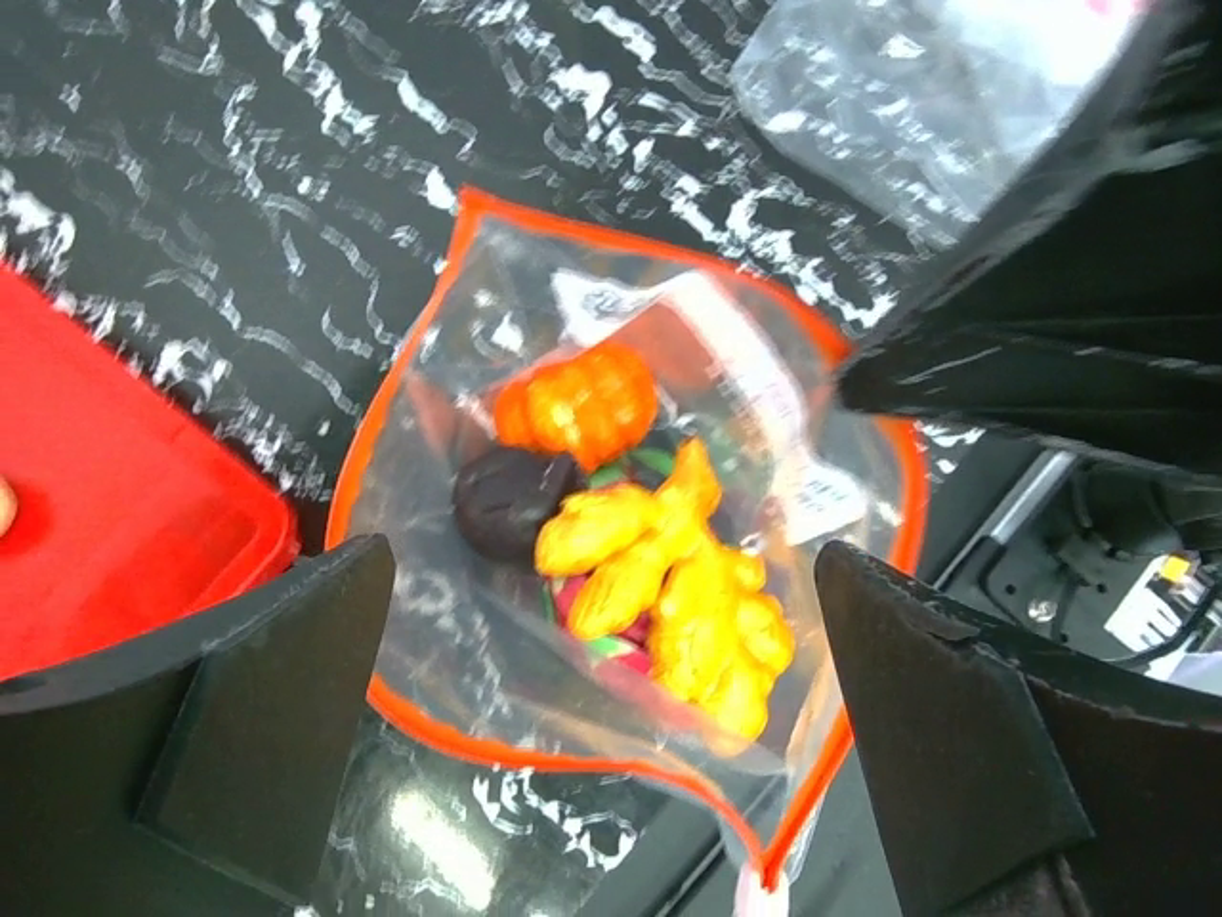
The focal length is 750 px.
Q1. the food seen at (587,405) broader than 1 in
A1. yep

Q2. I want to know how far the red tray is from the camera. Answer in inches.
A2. 16.3

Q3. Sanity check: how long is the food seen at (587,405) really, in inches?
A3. 3.0

